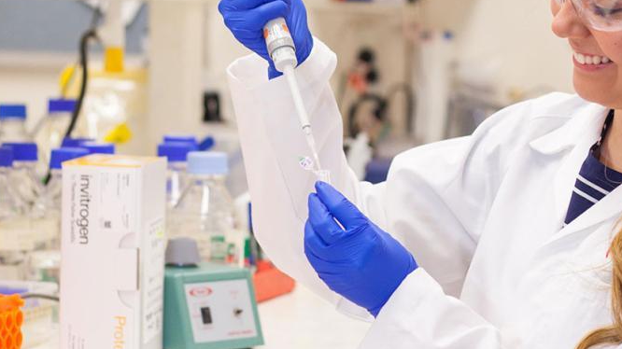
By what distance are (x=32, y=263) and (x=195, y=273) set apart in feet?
1.28

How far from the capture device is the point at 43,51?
5.14m

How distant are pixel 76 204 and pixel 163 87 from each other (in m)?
1.35

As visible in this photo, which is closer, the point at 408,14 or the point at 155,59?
the point at 155,59

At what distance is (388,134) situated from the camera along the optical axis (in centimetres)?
369

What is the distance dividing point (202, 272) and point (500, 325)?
500 millimetres

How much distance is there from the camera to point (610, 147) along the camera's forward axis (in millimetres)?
1654

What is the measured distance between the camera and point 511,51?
367 centimetres

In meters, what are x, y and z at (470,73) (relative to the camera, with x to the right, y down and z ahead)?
(0.45, -0.28, 3.66)

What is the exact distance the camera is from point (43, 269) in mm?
2110

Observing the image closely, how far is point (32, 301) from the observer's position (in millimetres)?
1933

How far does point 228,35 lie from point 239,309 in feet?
4.86

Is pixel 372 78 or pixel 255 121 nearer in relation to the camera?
pixel 255 121

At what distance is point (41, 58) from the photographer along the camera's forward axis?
5129 millimetres

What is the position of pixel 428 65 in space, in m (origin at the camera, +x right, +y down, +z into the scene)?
(0.33, -0.31, 3.68)

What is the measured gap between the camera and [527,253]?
1572 millimetres

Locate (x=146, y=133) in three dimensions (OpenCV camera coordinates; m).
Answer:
(-0.38, -0.09, 3.02)

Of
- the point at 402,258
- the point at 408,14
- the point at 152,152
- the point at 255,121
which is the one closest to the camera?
the point at 402,258

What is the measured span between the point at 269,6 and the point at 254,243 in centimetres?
78

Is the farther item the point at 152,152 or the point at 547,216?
the point at 152,152

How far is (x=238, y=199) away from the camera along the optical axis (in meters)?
2.41

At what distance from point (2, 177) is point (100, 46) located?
3.63 ft

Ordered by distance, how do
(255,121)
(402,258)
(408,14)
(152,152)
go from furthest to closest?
(408,14), (152,152), (255,121), (402,258)
